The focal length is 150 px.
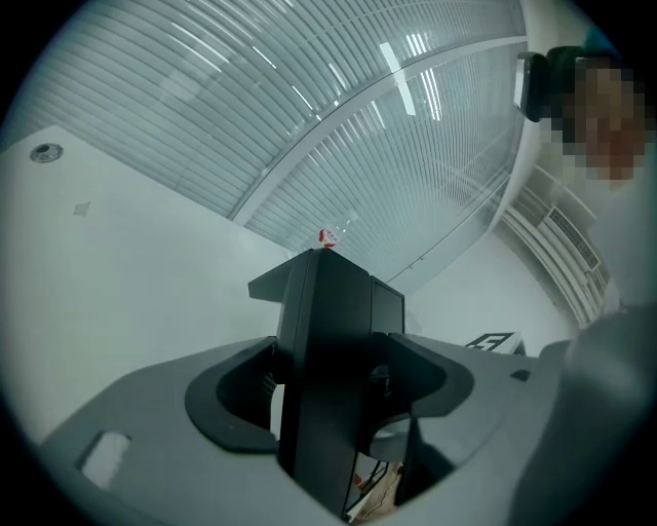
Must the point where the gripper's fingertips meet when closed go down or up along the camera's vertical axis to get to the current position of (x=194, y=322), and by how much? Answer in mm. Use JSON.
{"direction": "down", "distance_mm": 28}

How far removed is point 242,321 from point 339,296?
209 mm

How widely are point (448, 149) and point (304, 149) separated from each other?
0.580 m

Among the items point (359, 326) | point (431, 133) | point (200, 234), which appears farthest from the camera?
point (431, 133)

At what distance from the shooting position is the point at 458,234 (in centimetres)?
112.6

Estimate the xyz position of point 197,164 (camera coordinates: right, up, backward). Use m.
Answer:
(-0.276, 0.203, -0.233)

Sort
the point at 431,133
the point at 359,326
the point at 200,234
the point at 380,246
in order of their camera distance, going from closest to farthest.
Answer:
the point at 359,326 < the point at 200,234 < the point at 431,133 < the point at 380,246

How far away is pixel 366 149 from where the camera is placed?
364mm

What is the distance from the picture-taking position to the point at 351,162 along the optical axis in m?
0.380

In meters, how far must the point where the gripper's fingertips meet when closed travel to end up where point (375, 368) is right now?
0.040

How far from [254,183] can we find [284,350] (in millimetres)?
360

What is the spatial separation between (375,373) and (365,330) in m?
0.040

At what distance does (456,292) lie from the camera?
1670 millimetres

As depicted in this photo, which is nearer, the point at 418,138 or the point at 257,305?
the point at 257,305

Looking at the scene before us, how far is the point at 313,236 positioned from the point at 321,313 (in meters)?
0.330

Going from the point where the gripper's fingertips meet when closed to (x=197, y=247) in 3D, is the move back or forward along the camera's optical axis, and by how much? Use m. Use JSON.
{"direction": "forward", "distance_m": 0.117}

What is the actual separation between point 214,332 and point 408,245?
95.8 cm

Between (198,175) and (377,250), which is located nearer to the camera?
(198,175)

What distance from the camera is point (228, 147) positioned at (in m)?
0.241

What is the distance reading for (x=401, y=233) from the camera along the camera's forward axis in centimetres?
74.8

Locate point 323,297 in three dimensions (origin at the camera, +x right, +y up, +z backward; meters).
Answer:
(-0.004, -0.022, -0.095)

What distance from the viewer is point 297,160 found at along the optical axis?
0.298 m

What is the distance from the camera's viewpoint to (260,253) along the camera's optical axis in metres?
0.365

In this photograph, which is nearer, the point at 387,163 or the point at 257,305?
the point at 257,305

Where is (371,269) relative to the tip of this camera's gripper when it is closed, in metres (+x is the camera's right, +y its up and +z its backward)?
(0.238, 0.008, -0.794)

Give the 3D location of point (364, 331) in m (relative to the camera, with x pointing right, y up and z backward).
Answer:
(0.025, -0.050, -0.105)

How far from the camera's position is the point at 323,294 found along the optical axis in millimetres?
96
